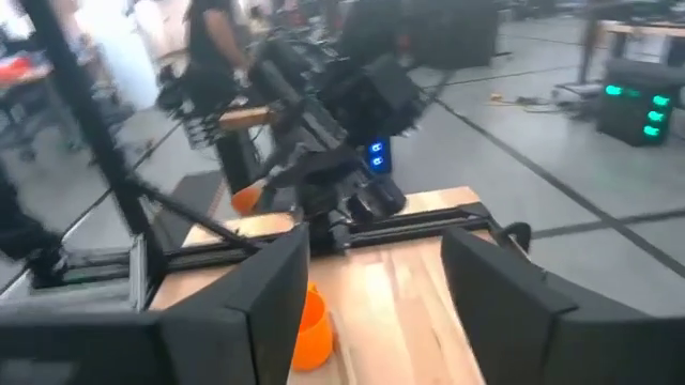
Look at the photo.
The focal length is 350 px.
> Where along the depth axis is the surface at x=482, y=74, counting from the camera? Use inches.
204.4 inches
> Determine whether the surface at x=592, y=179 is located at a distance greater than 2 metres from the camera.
yes
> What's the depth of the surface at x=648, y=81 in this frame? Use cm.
270.5 centimetres
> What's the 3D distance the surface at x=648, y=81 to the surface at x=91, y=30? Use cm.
606.3 centimetres
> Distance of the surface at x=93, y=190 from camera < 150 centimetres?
no
